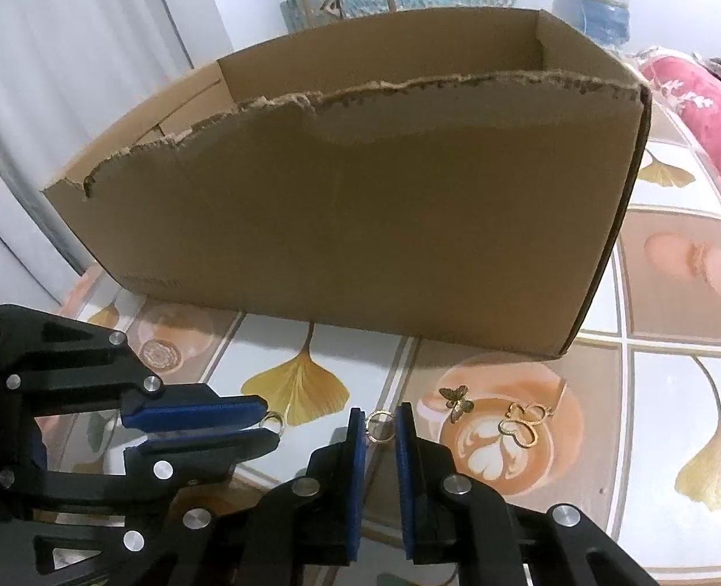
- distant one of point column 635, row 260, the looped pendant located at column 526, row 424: Point column 635, row 260.
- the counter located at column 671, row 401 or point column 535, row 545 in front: Point column 535, row 545.
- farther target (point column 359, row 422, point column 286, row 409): Point column 286, row 409.
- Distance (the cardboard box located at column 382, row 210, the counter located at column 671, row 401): 0.138 m.
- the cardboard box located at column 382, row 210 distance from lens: 0.103 m.
